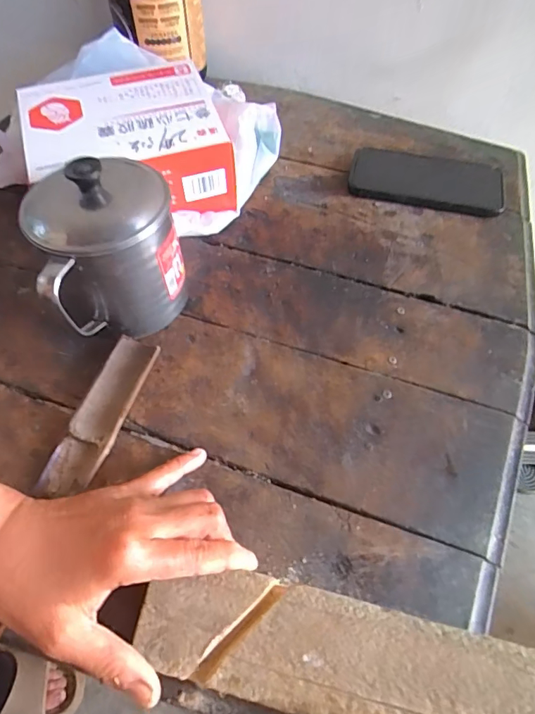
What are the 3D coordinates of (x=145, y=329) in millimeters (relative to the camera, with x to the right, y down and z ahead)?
(-105, -24, 390)

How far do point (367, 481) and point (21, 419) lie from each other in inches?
10.64

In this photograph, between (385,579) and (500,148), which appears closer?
(385,579)

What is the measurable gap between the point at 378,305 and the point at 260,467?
0.608ft

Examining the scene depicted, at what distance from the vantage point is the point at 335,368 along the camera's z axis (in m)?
0.379

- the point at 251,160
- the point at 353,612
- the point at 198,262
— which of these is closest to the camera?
the point at 353,612

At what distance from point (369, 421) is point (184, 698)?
215mm

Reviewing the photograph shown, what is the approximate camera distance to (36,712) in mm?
746

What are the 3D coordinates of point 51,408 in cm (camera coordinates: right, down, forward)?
(-17.3, 4.1, 36.2)

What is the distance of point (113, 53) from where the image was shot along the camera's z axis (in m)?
0.487

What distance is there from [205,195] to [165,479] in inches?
11.21

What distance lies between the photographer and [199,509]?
0.882 feet

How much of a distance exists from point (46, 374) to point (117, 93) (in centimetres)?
28.7

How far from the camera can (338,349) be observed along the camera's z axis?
38.8 centimetres

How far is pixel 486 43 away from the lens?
53.0 cm

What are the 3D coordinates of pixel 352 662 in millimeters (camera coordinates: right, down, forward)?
(44, 159, 235)

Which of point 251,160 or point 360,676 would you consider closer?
point 360,676

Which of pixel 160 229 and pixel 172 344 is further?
pixel 172 344

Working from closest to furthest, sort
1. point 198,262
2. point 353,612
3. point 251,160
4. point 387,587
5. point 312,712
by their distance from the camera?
point 312,712, point 353,612, point 387,587, point 198,262, point 251,160

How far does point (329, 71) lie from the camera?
1.954 feet

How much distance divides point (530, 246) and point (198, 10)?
454mm

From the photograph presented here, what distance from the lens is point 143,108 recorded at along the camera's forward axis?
0.436 meters

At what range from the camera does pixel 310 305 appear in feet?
1.361
